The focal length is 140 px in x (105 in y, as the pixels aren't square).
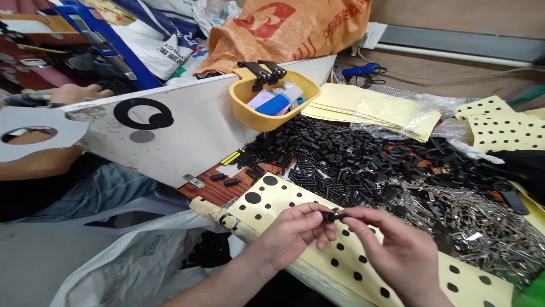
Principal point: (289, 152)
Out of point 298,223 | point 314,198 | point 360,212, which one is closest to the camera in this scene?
point 360,212

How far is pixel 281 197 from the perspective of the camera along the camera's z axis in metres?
0.312

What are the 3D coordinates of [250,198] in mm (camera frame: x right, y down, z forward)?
(-89, 139, 308)

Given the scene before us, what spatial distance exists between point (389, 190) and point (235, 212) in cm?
36.6

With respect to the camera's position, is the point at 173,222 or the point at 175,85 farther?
the point at 173,222

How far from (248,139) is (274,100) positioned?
217 millimetres

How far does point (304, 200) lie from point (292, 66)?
1.204 m

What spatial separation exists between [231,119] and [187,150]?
0.409 feet

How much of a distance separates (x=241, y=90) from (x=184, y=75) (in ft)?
1.699

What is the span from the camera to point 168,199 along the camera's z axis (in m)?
0.679

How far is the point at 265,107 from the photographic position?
23.5 cm

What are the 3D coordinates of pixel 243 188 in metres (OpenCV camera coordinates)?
(-0.113, 0.119, 0.333)

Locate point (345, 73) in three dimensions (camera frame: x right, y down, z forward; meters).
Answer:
(0.269, -0.506, 0.650)

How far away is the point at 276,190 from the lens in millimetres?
322

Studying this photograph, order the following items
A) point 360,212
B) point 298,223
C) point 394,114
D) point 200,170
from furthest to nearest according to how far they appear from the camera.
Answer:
point 394,114 → point 200,170 → point 298,223 → point 360,212

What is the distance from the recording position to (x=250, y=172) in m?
0.364

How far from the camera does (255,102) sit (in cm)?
27.6

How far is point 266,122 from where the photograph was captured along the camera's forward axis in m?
0.255

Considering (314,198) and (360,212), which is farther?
(314,198)

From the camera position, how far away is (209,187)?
329mm

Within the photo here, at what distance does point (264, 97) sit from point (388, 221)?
0.345 m

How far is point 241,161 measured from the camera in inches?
15.19

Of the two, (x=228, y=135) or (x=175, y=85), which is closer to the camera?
(x=175, y=85)
